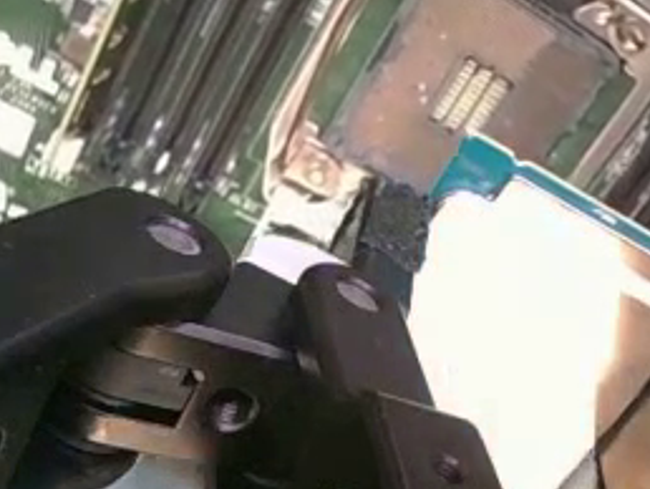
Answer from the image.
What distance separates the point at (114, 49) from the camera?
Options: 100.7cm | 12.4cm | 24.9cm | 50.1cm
24.9cm
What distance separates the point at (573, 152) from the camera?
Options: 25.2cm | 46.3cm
25.2cm
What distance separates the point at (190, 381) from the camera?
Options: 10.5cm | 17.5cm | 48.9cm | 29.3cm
10.5cm
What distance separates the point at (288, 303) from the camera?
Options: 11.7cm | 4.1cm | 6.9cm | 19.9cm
11.7cm
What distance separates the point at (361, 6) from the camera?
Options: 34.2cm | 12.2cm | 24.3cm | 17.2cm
24.3cm
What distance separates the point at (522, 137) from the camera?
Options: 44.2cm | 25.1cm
25.1cm
